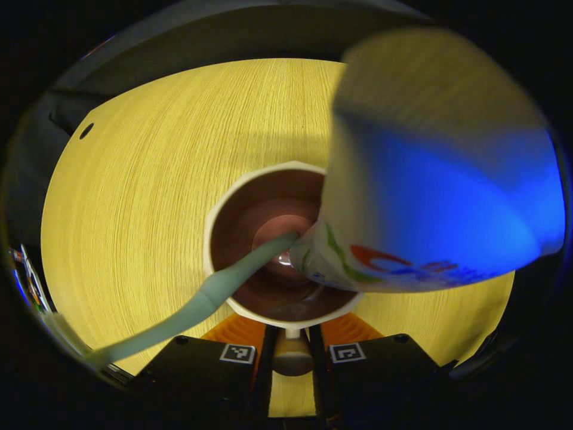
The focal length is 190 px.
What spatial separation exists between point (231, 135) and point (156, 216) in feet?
0.61

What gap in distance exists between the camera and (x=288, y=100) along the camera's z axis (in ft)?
0.93

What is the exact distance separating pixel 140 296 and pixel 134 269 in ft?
0.17

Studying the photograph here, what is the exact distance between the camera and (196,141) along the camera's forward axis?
26.8cm

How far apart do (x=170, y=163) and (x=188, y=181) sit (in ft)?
0.19

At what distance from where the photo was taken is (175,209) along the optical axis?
0.25 m

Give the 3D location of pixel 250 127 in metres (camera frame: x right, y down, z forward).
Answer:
(-0.058, -0.158, 0.272)

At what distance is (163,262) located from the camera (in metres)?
0.23

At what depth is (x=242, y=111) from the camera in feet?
0.91

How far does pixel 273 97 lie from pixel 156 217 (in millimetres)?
306

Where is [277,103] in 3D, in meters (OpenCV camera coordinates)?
(-0.017, -0.224, 0.283)

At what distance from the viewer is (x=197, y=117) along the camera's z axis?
0.910 ft

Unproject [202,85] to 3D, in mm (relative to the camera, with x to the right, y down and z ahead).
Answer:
(-189, -323, 296)

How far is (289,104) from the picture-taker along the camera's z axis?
11.12 inches

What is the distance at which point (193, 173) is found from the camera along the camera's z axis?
10.15 inches

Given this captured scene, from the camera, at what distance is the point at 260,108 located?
0.28 meters
